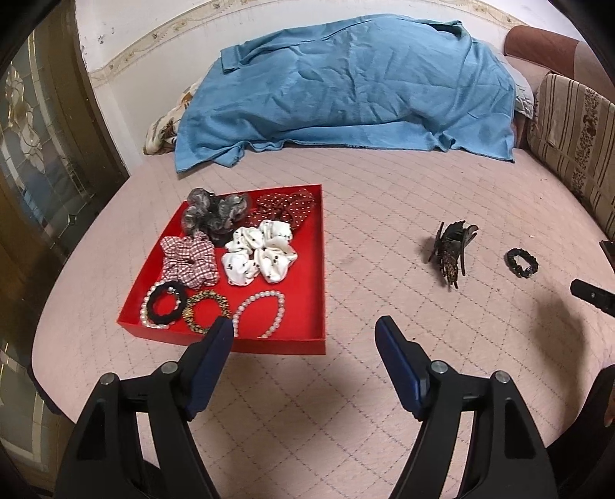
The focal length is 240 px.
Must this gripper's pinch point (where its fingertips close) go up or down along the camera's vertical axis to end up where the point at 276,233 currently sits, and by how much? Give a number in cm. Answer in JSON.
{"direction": "up", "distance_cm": 6.0}

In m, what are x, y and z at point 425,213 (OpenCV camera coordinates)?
(0.181, -0.066, 0.318)

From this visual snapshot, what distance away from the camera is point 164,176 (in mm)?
539

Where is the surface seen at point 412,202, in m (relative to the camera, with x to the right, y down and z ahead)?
(0.169, -0.088, 0.339)

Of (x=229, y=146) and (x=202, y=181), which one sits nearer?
(x=202, y=181)

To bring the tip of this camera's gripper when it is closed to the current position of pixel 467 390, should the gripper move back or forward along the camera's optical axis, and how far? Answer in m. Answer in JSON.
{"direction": "back", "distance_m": 0.072}

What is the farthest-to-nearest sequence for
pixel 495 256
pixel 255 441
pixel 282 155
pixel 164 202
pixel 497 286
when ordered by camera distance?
pixel 282 155, pixel 164 202, pixel 495 256, pixel 497 286, pixel 255 441

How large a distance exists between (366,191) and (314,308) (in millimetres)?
228

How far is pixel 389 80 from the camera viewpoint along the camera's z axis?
0.414 metres

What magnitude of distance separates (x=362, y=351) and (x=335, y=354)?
0.98 inches

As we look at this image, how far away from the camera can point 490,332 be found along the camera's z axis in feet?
0.590

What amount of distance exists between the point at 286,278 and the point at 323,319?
75mm

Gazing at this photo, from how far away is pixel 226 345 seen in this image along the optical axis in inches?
3.88

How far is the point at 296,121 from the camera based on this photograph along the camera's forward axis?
508 mm

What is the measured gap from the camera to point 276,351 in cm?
20.0

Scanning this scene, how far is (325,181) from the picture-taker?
400mm

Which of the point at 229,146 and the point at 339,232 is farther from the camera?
the point at 229,146

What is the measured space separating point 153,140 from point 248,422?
0.872 metres

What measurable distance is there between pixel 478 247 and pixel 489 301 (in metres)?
0.091

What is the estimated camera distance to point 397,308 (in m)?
0.224

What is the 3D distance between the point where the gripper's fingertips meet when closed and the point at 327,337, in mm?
94

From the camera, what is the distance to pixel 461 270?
24.1cm

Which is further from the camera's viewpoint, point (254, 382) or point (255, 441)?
point (254, 382)

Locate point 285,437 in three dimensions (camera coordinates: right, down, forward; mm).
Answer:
(-16, 148, 152)

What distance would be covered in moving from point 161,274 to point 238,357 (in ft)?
0.581

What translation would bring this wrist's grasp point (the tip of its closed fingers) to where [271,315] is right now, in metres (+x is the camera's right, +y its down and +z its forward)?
(-0.033, 0.023, 0.101)

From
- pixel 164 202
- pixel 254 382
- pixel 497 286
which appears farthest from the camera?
pixel 164 202
